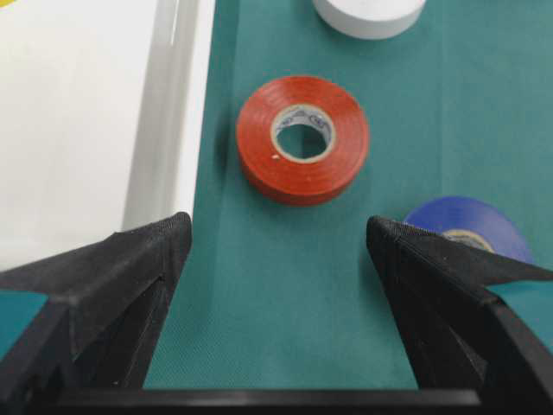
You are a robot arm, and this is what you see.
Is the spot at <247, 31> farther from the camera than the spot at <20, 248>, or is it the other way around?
spot at <247, 31>
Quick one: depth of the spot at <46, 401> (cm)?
8.6
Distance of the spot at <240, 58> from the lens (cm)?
34.4
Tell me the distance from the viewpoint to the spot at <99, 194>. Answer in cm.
30.7
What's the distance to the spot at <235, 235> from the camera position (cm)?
30.4
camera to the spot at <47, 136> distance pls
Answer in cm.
31.6
